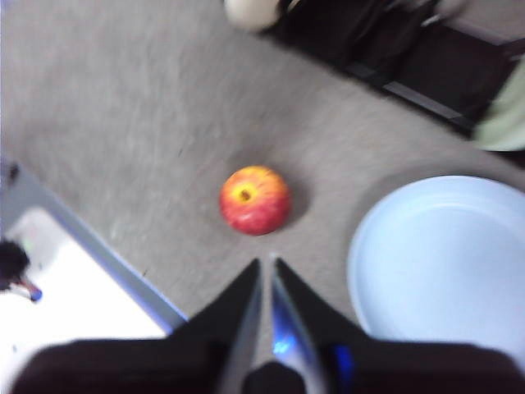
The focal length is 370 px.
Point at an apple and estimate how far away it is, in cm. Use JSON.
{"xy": [255, 199], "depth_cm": 36.8}
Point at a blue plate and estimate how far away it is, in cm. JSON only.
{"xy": [443, 263], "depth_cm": 36.4}
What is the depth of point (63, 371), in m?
0.052
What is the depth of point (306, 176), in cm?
42.5
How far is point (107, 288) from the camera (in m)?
0.452
